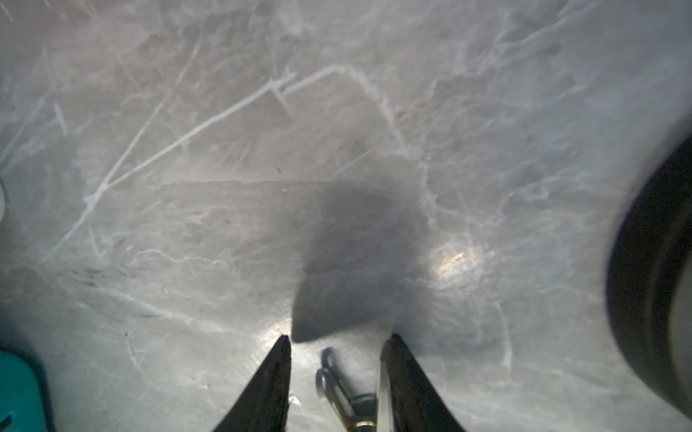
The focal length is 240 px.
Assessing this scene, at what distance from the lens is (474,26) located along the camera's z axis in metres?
0.072

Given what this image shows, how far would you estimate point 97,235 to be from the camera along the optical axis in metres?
0.103

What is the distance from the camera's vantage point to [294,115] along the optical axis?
8.3 centimetres

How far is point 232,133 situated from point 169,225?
45mm

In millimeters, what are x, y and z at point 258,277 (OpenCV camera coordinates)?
(-32, 25, 98)

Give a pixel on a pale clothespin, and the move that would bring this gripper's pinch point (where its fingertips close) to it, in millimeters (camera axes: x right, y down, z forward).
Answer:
(337,388), offset (-1, 21, 10)

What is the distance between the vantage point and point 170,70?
8.5 centimetres

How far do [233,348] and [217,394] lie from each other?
0.027 m

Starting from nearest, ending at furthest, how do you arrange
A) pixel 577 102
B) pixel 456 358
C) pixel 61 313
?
pixel 577 102, pixel 456 358, pixel 61 313

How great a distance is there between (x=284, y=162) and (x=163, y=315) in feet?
0.282

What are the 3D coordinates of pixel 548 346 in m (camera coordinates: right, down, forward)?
(0.077, 0.047, 0.089)

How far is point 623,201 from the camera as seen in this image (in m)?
0.076

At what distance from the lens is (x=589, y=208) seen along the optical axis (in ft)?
0.255

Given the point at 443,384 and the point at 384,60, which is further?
the point at 443,384

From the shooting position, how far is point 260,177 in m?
0.089

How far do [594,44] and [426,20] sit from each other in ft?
0.156

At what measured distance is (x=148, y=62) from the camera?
8.6 centimetres

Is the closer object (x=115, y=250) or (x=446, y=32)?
(x=446, y=32)
